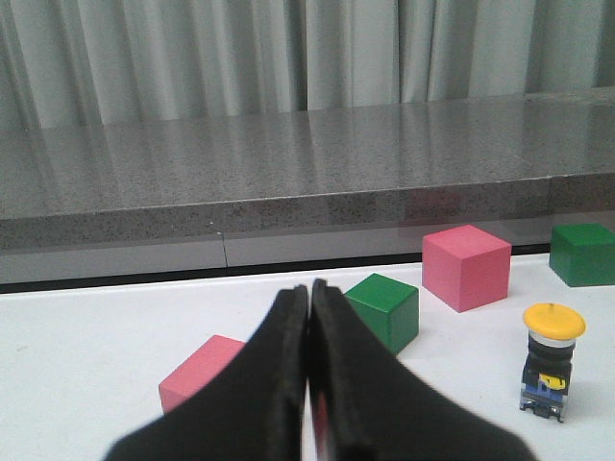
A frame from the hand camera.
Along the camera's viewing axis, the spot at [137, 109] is 1161 mm out.
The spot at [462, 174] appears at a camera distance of 557 mm.
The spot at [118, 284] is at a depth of 575 mm.
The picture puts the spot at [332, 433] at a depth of 70 mm.
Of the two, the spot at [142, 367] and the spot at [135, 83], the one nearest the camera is the spot at [142, 367].
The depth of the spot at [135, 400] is 386 mm.
